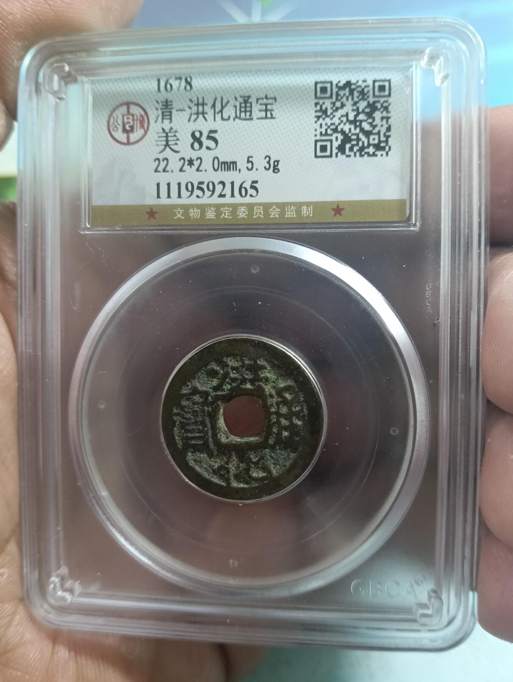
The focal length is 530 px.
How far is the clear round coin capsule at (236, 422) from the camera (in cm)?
7.4
